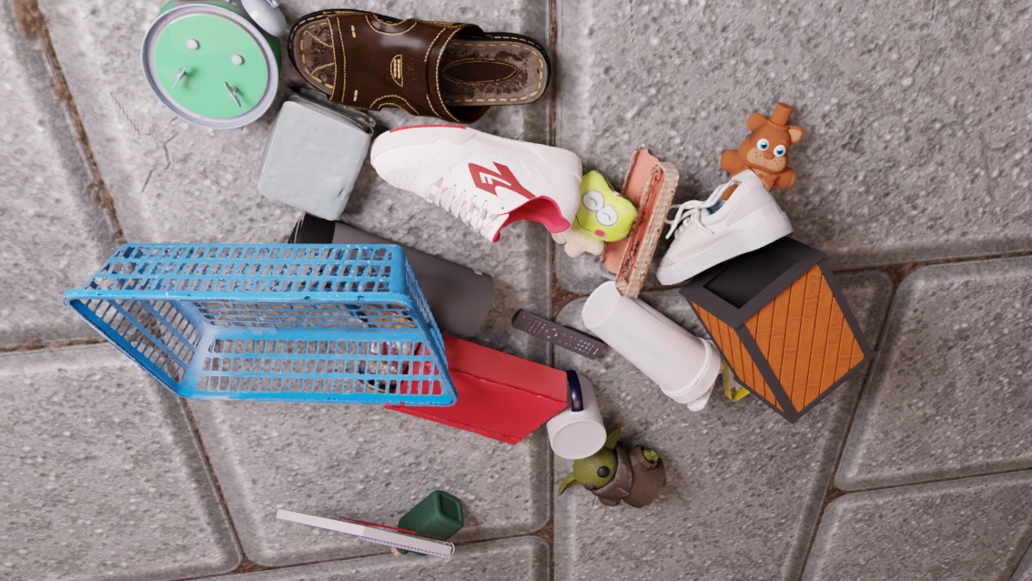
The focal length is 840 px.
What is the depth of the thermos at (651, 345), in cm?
113.7
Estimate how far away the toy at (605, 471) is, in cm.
130.3
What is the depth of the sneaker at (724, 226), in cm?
99.5
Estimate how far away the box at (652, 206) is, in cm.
101.9
